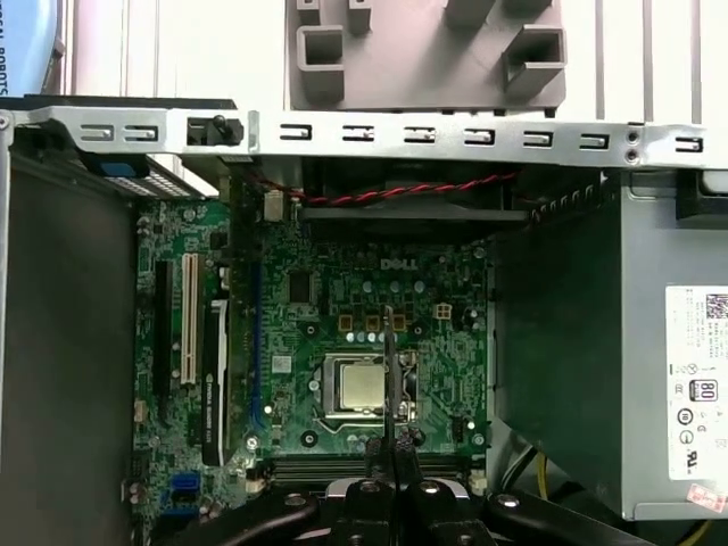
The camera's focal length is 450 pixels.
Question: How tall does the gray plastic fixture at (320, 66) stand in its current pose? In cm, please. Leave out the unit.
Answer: 4.1

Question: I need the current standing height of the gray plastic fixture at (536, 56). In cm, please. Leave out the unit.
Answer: 4.3

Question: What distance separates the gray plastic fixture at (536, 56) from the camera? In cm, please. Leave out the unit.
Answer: 31.8

